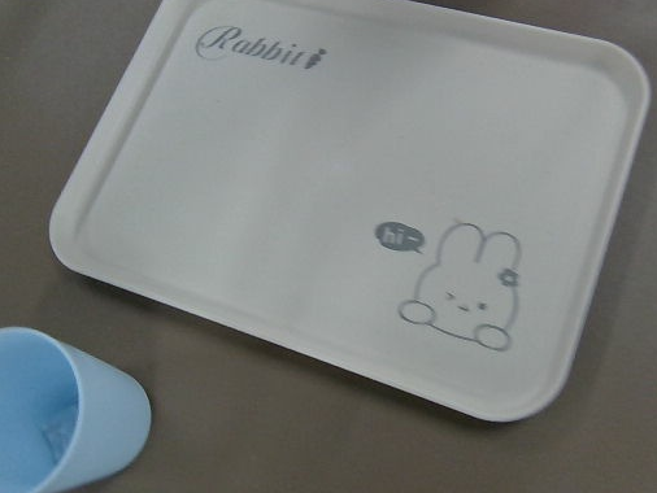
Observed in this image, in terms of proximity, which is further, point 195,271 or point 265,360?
point 195,271

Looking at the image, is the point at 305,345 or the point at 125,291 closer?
the point at 305,345

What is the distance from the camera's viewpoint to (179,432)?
32.4cm

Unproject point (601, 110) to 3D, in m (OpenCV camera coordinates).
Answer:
(0.153, -0.076, 0.333)

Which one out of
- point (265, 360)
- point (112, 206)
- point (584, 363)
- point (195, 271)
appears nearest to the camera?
point (584, 363)

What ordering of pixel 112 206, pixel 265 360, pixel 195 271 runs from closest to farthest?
pixel 265 360 < pixel 195 271 < pixel 112 206

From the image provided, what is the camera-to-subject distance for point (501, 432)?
29.2 centimetres

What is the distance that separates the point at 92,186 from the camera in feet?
1.249

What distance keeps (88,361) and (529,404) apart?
0.211 m

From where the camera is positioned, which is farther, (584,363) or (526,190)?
(526,190)

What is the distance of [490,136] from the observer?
342 mm

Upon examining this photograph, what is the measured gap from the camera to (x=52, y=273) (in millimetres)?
370

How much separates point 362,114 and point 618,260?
0.544 feet

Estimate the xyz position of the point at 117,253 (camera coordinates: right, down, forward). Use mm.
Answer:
(-126, 4, 365)

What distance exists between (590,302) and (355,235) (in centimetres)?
13.0

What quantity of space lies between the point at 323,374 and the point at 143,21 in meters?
0.272

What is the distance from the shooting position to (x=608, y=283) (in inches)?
12.00

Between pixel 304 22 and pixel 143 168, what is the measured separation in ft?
0.454

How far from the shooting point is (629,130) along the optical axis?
325 mm

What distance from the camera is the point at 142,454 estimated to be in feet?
1.063

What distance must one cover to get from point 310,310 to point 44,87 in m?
0.246

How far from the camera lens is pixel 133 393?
0.314 metres

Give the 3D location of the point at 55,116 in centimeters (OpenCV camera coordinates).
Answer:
(-18.0, -8.6, 40.6)
